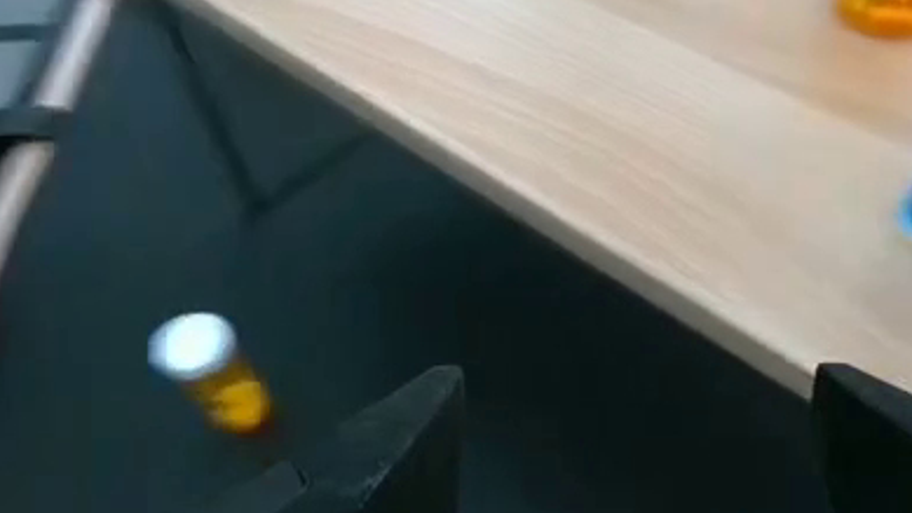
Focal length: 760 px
width (the orange bottle) - 2.7 cm
distance from camera to the orange bottle - 29.8 cm
